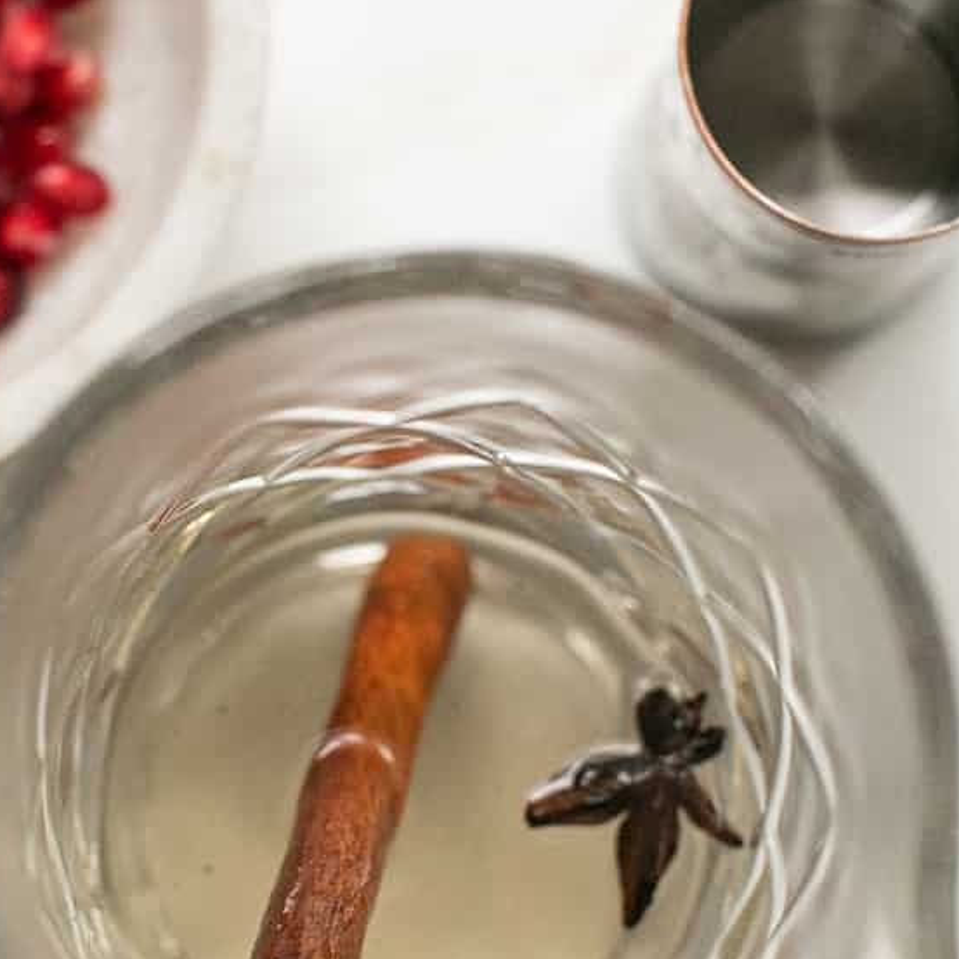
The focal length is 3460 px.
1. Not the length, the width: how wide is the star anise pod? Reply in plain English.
2.6 cm wide.
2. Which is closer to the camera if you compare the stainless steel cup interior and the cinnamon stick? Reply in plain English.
The cinnamon stick is nearer.
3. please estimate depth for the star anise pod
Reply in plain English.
Maybe 37.8 cm.
